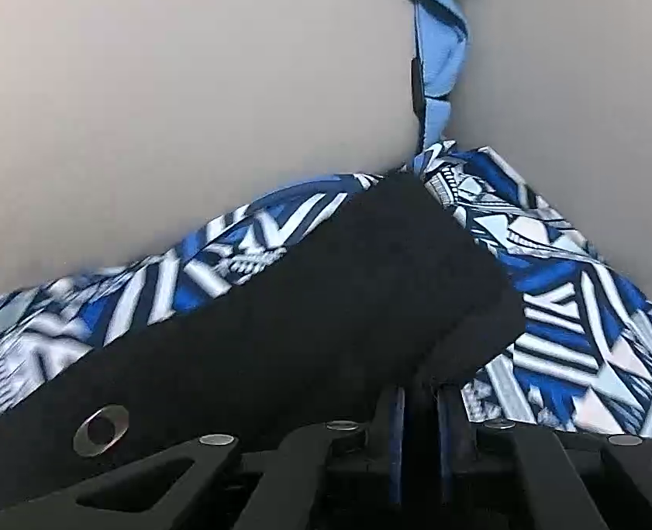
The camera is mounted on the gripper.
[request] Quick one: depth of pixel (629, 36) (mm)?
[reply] Approx. 363 millimetres.
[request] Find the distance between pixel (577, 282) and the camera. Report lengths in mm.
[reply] Approx. 362 millimetres.
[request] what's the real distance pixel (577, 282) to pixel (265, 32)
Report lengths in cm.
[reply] Approx. 25.5 centimetres.
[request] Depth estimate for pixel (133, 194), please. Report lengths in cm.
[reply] Approx. 28.6 centimetres.
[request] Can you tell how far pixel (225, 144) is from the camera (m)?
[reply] Approx. 0.320 metres.
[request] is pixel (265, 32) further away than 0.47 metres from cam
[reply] No.
